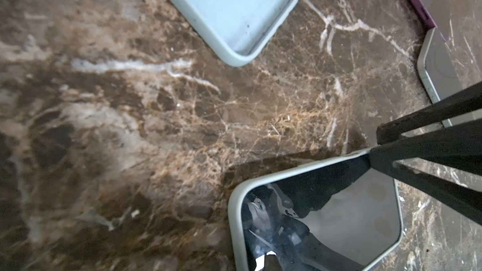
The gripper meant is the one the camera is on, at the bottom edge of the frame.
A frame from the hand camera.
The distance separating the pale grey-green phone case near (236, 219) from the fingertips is 2.0 cm.
